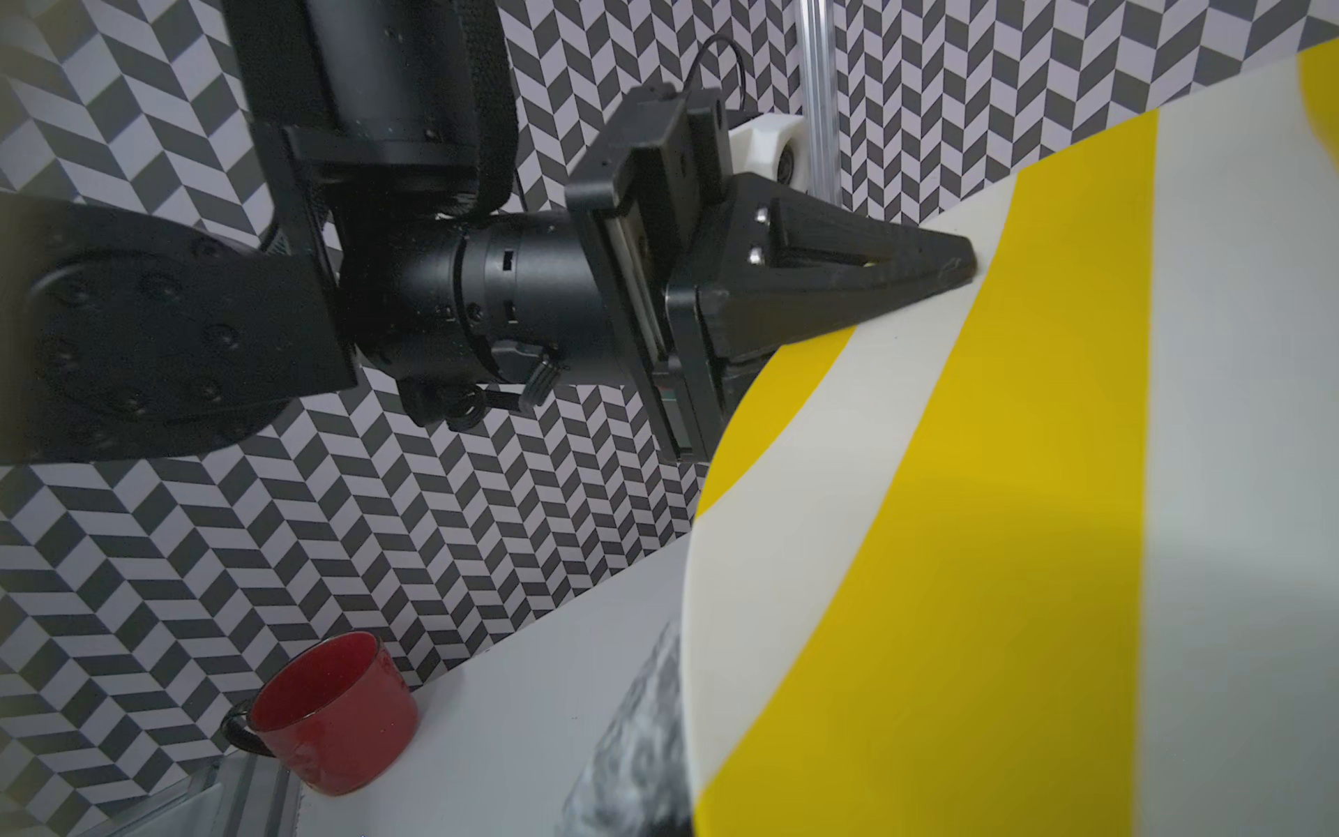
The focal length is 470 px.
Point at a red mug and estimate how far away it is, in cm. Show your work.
Pixel: (332, 716)
Edge pixels: (284, 667), (373, 777)
Span in the image = √((373 - 284)² + (777 - 667)²) = 141 px
Actual span ≈ 11.5 cm
Distance from the camera = focal length · actual span / span in the image = 470 · 11.5 / 141 = 38.3 cm
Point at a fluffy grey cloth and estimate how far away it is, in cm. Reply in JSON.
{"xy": [630, 797], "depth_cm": 6.2}
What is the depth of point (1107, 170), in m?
0.125
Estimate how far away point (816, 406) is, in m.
0.103
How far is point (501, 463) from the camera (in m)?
0.480
